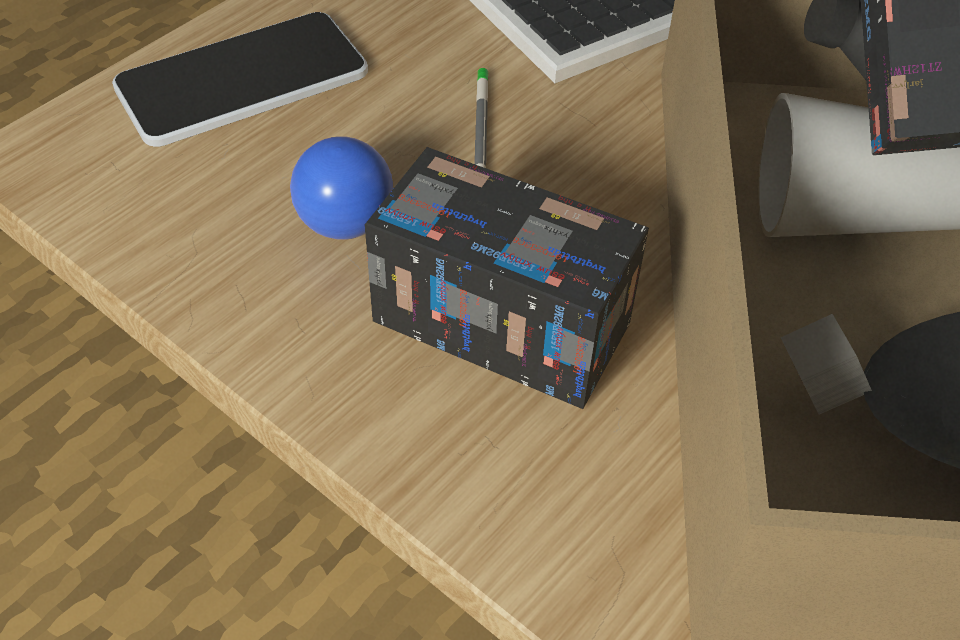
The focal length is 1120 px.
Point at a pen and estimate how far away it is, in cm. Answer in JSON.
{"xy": [481, 117], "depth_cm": 69.3}
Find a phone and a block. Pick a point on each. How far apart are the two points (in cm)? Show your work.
Phone: pixel (237, 78), depth: about 71.0 cm
Block: pixel (826, 364), depth: about 51.6 cm
Gap in the image plane: about 35.9 cm
Depth gap = 71.0 - 51.6 = 19.4 cm
Total distance = sqrt(gap in the image plane^2 + depth gap^2) = sqrt(35.9^2 + 19.4^2) = 40.8 cm
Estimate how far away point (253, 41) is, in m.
0.73
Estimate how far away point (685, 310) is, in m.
0.57
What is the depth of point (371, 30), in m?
0.76
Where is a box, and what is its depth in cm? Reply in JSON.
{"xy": [504, 274], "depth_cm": 51.9}
